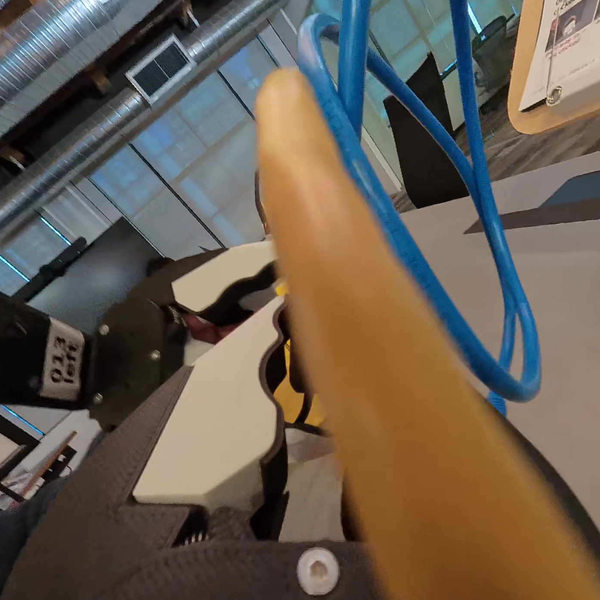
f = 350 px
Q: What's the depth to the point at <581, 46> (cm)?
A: 27.0 cm
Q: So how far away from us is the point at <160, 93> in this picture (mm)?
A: 4188 mm
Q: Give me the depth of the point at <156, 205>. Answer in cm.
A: 508.1 cm
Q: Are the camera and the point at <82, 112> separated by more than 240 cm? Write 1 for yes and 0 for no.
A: 1
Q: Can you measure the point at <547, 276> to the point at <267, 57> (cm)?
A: 581.0 cm
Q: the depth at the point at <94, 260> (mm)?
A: 3604 mm
